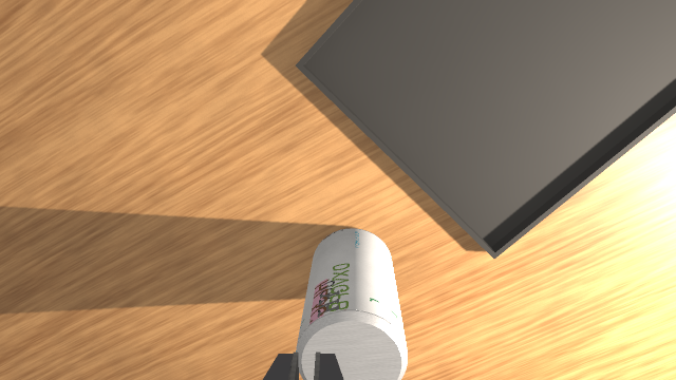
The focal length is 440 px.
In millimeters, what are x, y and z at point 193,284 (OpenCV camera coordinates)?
(-125, 82, 382)

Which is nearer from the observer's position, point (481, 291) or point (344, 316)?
point (344, 316)

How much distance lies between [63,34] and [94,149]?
3.36 inches

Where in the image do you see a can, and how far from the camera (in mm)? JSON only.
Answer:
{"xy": [353, 309], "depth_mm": 249}

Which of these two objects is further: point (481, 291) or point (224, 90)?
point (481, 291)

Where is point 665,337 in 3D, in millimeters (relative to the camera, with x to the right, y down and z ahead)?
(285, 128, 384)

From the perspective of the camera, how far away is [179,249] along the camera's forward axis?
37.2 cm

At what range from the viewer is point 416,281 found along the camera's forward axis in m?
0.374

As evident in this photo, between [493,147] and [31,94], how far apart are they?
0.351 metres

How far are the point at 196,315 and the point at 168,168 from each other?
5.36 inches

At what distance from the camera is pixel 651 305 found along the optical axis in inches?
14.72

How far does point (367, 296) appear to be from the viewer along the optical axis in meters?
0.264

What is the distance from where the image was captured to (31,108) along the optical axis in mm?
336

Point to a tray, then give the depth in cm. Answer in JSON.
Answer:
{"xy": [501, 96], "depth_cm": 31.9}

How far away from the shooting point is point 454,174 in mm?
339

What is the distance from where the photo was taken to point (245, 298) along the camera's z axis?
0.385m

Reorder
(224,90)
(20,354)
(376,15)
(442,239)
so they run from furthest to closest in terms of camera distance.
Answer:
(20,354)
(442,239)
(224,90)
(376,15)

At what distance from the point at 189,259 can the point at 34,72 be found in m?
0.183

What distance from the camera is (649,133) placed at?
31.4 centimetres
